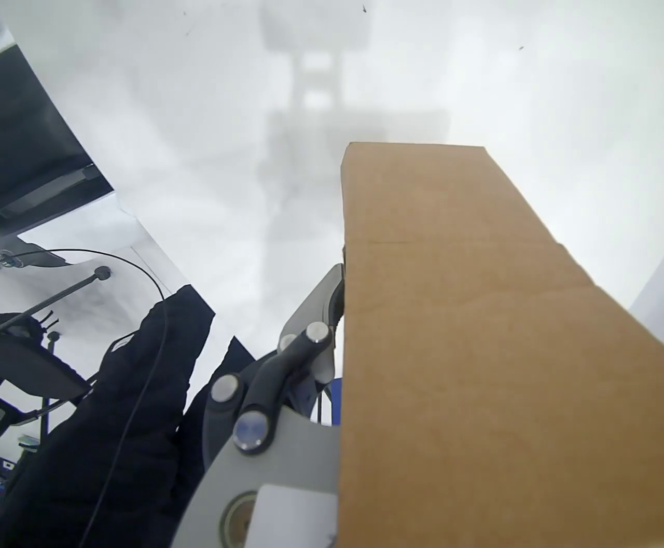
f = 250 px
The camera sees the spot at pixel (496,265) at a depth of 88 millimeters.
The z-distance from the camera to the spot at pixel (436,54) is 159 millimeters.
Of the spot at pixel (274,35) and the spot at pixel (540,345), the lower depth value goes to the spot at pixel (540,345).
From the viewpoint of this photo, the spot at pixel (504,346) is 67 millimeters away.
